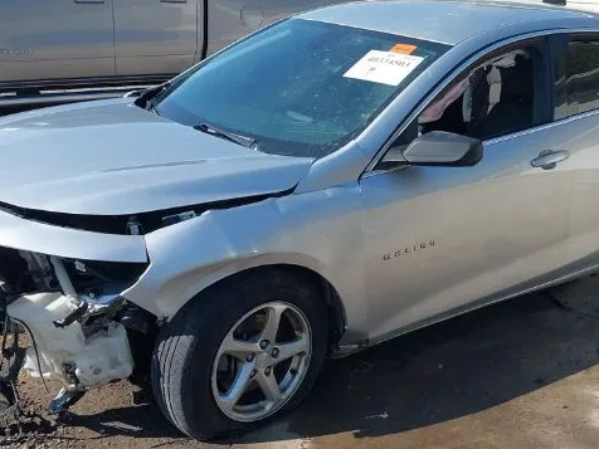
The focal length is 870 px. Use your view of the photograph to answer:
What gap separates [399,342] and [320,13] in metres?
1.88

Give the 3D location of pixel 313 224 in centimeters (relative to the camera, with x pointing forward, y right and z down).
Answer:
(346, 6, 0)

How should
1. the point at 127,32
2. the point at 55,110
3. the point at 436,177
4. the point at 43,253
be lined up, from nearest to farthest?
the point at 43,253
the point at 436,177
the point at 55,110
the point at 127,32

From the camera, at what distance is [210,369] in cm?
335

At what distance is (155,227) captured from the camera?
10.9 feet

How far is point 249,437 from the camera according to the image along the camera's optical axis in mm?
3599

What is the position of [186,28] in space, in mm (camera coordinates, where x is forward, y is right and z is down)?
(9022, -1144, -2007)

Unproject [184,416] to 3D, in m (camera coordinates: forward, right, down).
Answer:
(3.40, -0.44, 0.75)

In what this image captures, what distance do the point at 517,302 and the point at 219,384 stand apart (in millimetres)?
2156

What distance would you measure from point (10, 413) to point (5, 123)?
1478 millimetres

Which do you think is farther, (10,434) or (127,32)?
(127,32)

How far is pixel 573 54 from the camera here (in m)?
4.40

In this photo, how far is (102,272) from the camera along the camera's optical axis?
3412mm

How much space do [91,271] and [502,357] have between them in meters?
2.09

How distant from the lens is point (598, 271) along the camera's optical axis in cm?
474

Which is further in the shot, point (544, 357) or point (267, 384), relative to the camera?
point (544, 357)

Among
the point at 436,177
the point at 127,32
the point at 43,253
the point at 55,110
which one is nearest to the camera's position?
the point at 43,253

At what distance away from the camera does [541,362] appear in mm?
4262

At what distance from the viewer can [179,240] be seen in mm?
3225

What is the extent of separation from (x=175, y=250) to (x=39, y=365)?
69 centimetres

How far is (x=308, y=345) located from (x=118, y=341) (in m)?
0.80

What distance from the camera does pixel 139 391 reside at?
3.91m
